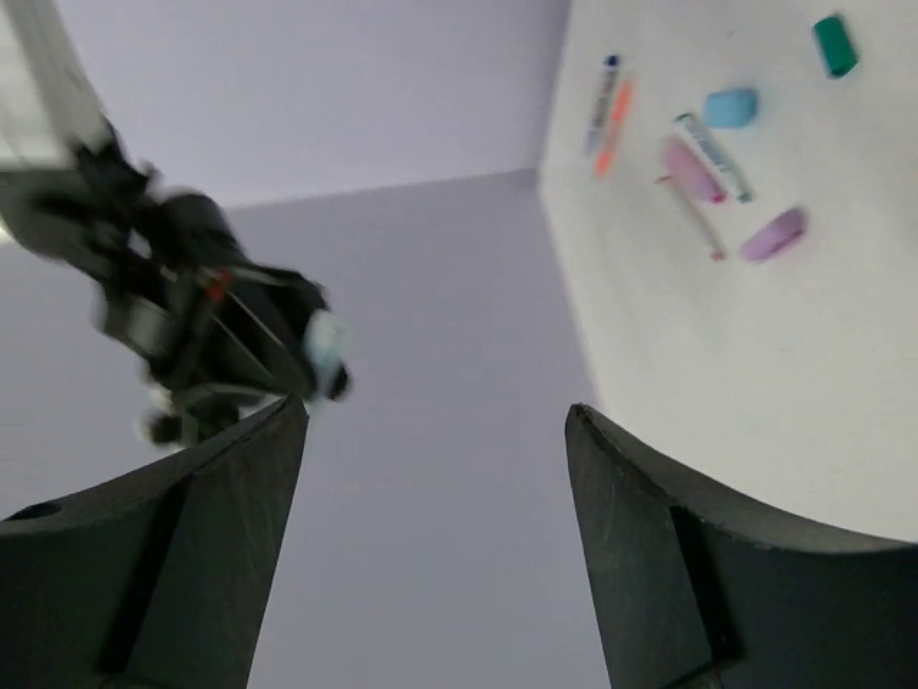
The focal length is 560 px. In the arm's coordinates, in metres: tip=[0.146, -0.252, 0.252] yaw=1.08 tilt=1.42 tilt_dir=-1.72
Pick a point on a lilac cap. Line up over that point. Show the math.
Lilac cap: pixel (782, 233)
Spot straight below the gripper: right of the image
Error right in the image ≈ -0.116 m
Error up in the image ≈ -0.150 m
Image right, in the arm's axes = (cos(yaw), sin(yaw)) = (cos(1.08), sin(1.08)) = (0.471, 0.882)
Image up, in the arm's axes = (-sin(yaw), cos(yaw)) = (-0.882, 0.471)
Move = error right × image right + error up × image up = -0.116 × (0.471, 0.882) + (-0.150) × (-0.882, 0.471) = (0.078, -0.173) m
Goal = tip + move = (0.146, -0.252) + (0.078, -0.173) = (0.224, -0.425) m
Distance to move = √(0.078² + (-0.173)²) = 0.190 m
Already lined up (within 0.02 m)? 0.190 ≥ 0.02, so no
